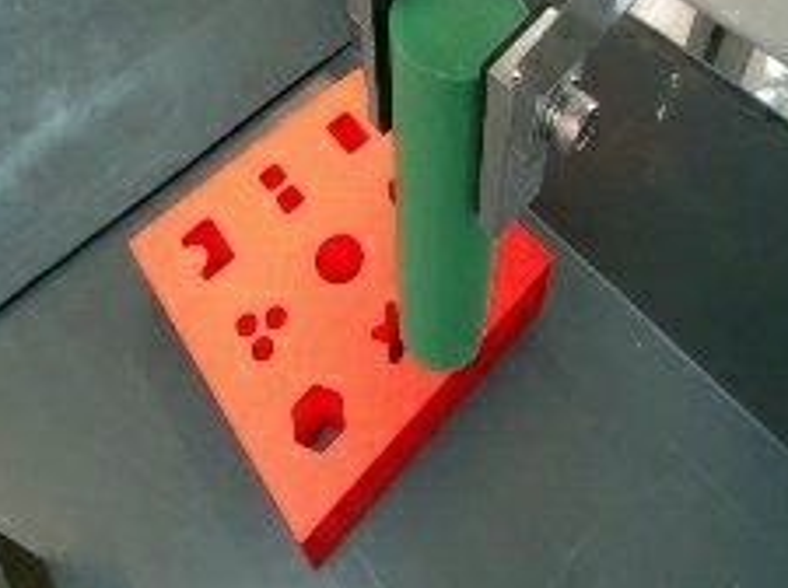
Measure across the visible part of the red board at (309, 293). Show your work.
Physical size ≈ 23.7 cm
Opposite edges: (197, 188), (442, 418)
Apparent size = √((442 − 197)² + (418 − 188)²) = 336 px
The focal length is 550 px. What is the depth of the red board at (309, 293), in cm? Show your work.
Depth = focal length × physical size ÷ apparent size = 550 × 23.7 ÷ 336 = 38.8 cm
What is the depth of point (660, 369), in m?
0.42
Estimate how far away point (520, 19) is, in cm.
12.5
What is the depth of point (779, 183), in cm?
33.9
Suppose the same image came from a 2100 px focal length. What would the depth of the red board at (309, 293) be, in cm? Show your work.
Depth = focal length × physical size ÷ apparent size = 2100 × 23.7 ÷ 336 = 148.1 cm
